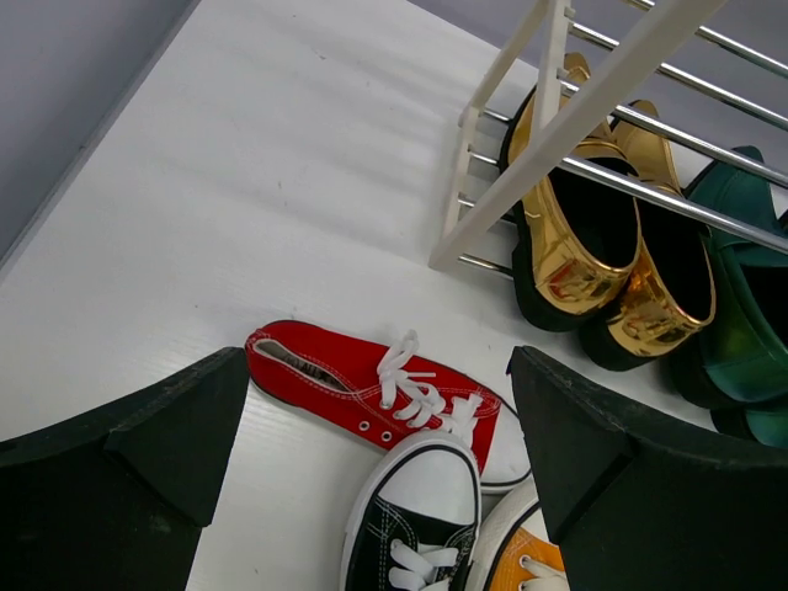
To tow the orange shoe at [515, 559] over to the red shoe at [353, 382], which way should the robot drag it, left or right?
left

To slide the orange shoe at [515, 559] to the horizontal centre of the photo, which way should it move, left or right?
left

If you cropped rows off the top of the photo one at a time, which of the black sneaker or the red shoe at [353, 382] would disappear first?
the red shoe

